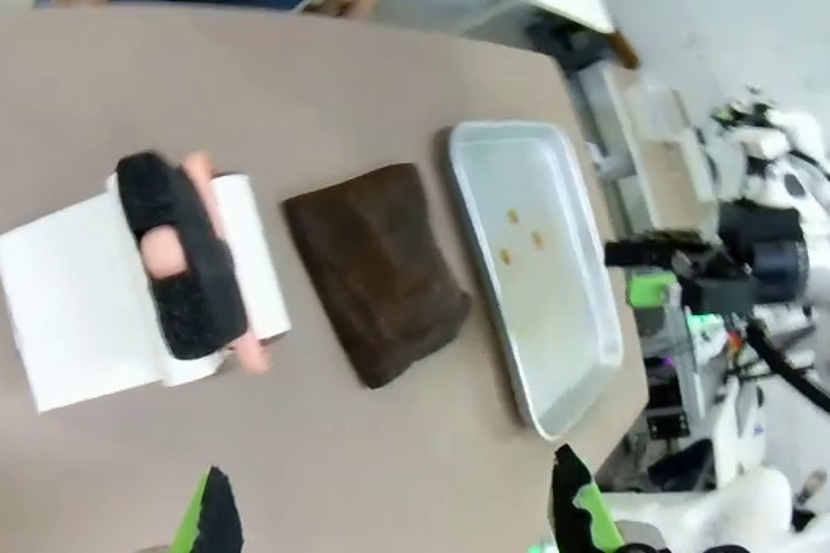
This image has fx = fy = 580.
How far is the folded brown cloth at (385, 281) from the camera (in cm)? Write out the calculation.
Physical size ≈ 16.5 cm
Endpoints: (345, 180), (418, 361)
Apparent size = √((418 - 345)² + (361 - 180)²) = 195 px
Distance = focal length · physical size / apparent size = 580 · 16.5 / 195 = 49.1 cm
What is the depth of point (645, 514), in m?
0.757
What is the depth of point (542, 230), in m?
0.705
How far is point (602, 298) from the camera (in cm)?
77.7
